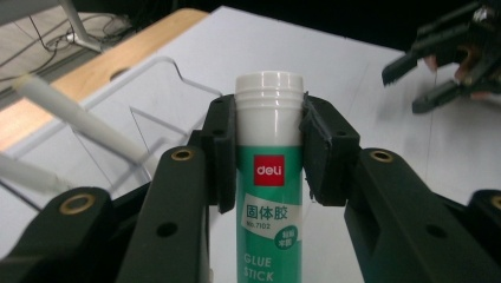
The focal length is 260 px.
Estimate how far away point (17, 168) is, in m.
0.128
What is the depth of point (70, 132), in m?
0.154
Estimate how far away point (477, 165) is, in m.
0.267
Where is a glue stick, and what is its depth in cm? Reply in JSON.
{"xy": [268, 91], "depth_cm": 8.1}
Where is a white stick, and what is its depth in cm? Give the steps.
Position in the image: (23, 173)
Edge pixels: (30, 187), (38, 168)
Span in pixels = sqrt((38 - 30)^2 + (187 - 168)^2) = 21 px
Real span: about 1.1 cm
Distance from the camera = focal length * real span / span in pixels = 260 * 1.1 / 21 = 13.6 cm
